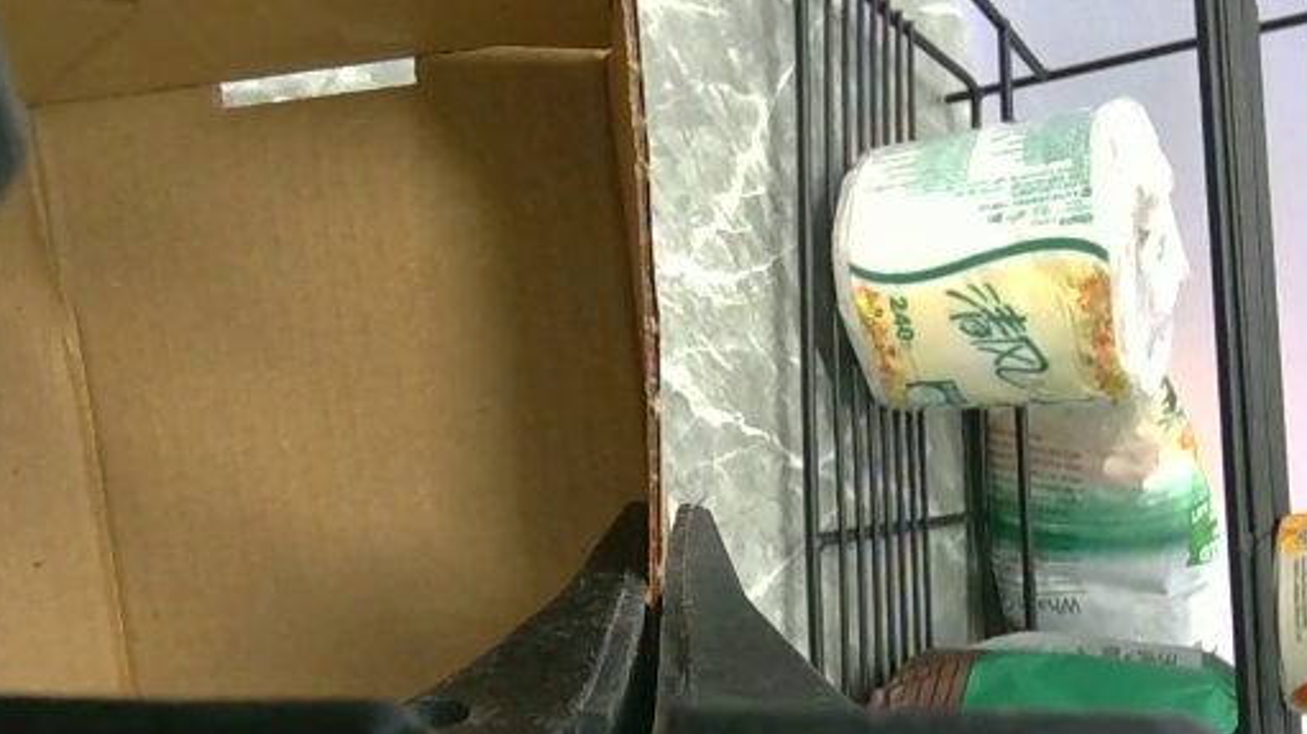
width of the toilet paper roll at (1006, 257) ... 12.7 cm.
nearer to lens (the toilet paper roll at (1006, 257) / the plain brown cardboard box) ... The plain brown cardboard box.
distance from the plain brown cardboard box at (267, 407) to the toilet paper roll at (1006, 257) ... 23.4 cm.
